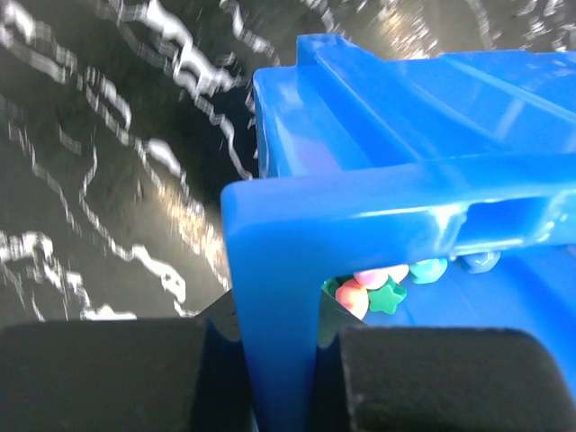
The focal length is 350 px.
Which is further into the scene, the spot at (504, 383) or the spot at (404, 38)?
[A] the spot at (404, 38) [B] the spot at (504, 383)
A

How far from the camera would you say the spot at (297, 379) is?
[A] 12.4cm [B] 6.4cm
B

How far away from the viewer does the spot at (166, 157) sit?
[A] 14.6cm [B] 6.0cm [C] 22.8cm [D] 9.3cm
C

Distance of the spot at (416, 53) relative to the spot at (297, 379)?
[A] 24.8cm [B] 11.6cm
A

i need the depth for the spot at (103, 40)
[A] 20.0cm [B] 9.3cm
A

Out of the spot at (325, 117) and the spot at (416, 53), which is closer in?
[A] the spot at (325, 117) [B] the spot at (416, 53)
A

